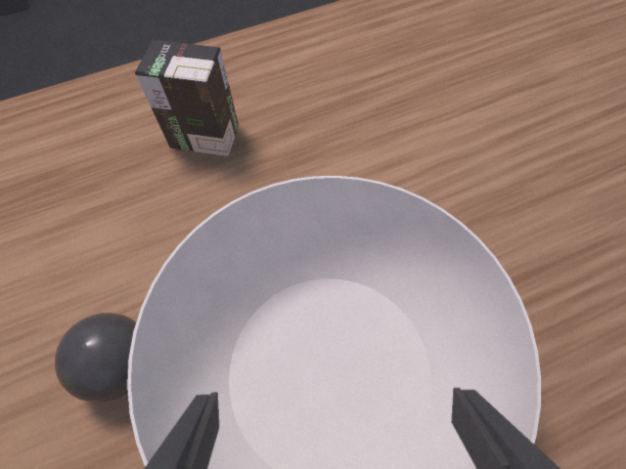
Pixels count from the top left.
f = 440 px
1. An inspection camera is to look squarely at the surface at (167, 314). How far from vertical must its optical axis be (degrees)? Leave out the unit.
79
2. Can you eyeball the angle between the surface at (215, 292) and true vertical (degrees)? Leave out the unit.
29
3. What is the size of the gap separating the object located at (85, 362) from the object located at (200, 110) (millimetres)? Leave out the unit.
124
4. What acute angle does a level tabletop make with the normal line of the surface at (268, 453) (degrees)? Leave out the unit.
90
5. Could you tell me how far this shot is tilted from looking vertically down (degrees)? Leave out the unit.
28
